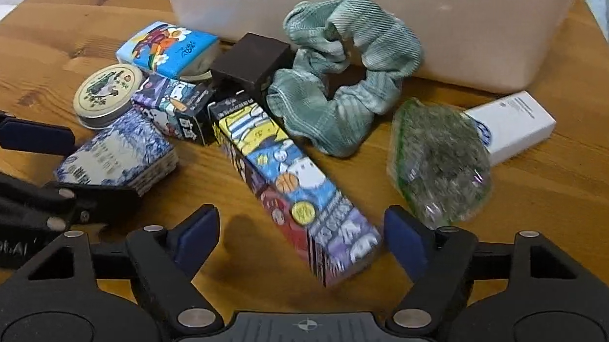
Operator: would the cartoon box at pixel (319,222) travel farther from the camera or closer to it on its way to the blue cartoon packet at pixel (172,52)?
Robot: Farther.
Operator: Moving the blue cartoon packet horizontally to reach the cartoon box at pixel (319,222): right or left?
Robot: Right.
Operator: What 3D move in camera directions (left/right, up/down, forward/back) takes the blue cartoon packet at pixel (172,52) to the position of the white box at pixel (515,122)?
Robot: Right 8.2in, then down 1.8in, then back 1.6in.
